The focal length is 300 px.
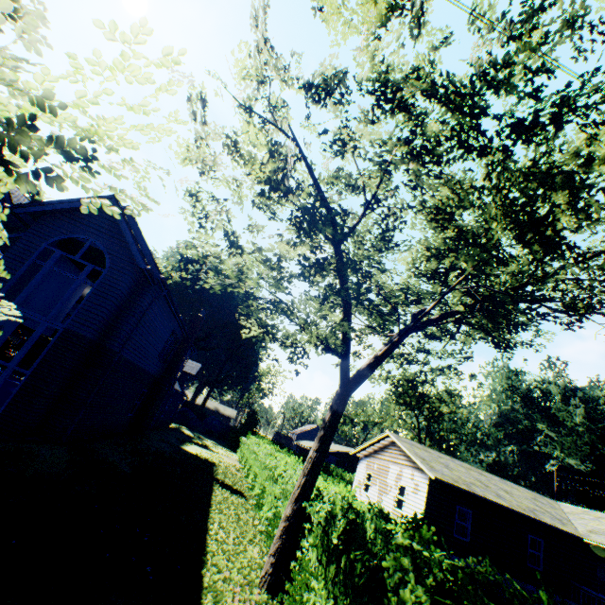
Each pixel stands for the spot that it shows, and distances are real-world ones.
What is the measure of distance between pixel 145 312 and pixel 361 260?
947cm

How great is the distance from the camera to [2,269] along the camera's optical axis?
106 inches

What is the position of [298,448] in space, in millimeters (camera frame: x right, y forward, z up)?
(-860, 61125, -29512)

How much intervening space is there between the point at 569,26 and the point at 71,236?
14.8 metres

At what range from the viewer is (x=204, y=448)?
26688 mm

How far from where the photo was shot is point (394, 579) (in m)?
3.97

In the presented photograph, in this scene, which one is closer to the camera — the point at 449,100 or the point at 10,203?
the point at 449,100

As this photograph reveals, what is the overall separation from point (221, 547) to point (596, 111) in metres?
12.5

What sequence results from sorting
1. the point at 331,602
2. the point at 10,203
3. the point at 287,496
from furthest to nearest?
the point at 10,203
the point at 287,496
the point at 331,602

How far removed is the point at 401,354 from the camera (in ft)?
44.4

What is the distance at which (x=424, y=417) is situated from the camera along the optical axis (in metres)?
48.5

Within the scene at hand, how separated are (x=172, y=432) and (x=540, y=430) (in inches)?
2684

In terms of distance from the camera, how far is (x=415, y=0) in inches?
130

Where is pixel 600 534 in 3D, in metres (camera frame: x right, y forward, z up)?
(17.89, 18.14, -13.92)

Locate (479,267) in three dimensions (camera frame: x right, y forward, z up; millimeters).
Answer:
(3149, 5375, 613)

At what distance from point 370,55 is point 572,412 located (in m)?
72.6

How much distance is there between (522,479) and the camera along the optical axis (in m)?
62.0

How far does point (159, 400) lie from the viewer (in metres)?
20.4

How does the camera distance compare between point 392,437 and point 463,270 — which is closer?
point 463,270

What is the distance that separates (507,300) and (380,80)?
22.1 feet

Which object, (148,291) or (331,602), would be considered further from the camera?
(148,291)

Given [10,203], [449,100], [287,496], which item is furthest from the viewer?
[10,203]

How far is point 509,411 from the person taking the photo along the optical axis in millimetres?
67562
